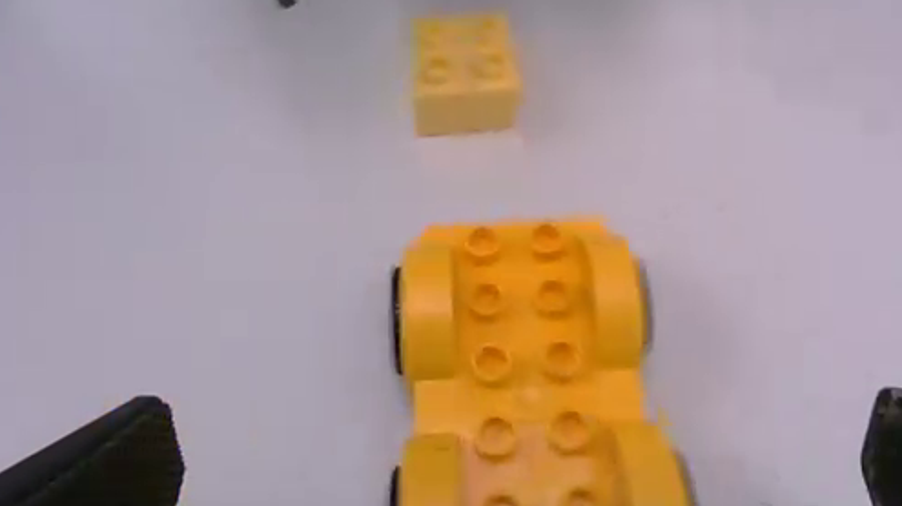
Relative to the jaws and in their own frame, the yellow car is 0.4 cm right, 4.9 cm down and 3.3 cm forward.
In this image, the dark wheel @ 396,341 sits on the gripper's left.
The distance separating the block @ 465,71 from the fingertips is 14.4 cm.
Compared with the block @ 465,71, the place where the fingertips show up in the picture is lower.
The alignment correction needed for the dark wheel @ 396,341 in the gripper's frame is 3.0 cm left and 4.0 cm down.
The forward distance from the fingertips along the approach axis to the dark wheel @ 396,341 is 6.8 cm.
